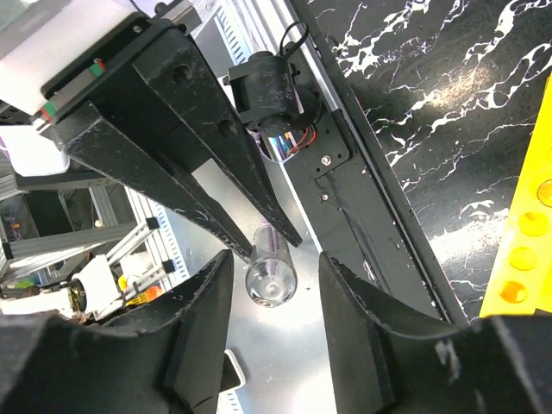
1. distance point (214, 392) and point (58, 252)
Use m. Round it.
2.28 m.
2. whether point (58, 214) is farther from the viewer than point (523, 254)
Yes.
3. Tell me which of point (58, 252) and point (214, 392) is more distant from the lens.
Point (58, 252).
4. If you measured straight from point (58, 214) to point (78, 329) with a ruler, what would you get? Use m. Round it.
3.00 m.
